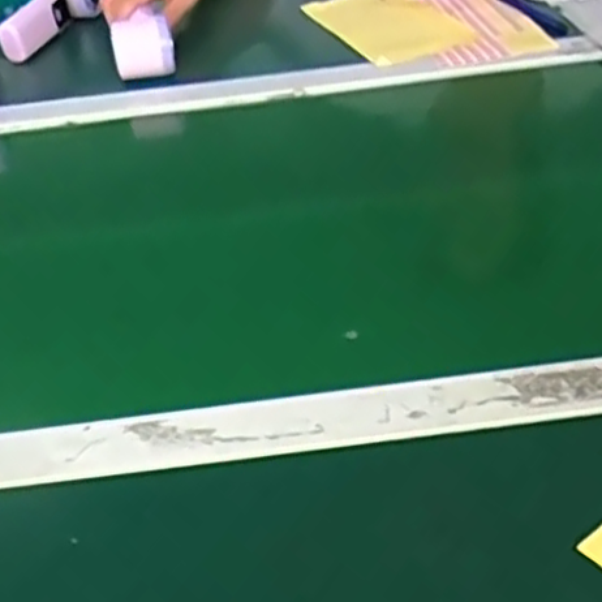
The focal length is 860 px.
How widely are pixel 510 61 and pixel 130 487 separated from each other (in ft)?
1.88

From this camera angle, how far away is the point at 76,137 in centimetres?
82.2

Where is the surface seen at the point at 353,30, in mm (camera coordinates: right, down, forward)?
(57, -292, 931)

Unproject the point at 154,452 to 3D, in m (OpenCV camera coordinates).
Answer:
(-0.080, 0.083, 0.469)

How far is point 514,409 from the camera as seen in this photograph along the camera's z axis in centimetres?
47.0

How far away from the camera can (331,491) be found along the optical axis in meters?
0.47

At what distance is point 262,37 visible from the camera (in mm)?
1107

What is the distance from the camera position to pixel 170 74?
2.815ft

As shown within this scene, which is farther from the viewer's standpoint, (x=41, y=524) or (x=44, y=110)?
(x=44, y=110)

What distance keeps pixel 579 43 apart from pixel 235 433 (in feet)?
1.90

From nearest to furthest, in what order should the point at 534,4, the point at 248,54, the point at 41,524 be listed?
the point at 41,524
the point at 534,4
the point at 248,54

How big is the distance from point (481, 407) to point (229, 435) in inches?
5.48

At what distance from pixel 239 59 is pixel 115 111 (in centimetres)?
33.1

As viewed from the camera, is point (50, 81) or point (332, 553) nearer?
point (332, 553)

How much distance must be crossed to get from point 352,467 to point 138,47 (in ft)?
1.77

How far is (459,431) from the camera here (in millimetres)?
462

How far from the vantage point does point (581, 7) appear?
91.4 centimetres

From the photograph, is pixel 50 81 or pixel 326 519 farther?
pixel 50 81

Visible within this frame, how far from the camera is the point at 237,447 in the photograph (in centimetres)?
46.7

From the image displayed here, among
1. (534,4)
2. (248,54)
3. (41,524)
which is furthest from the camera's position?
(248,54)

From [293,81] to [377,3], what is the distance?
0.23 metres

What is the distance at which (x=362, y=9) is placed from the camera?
978 millimetres

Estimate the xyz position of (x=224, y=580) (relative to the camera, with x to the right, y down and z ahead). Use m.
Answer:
(-0.042, 0.154, 0.470)
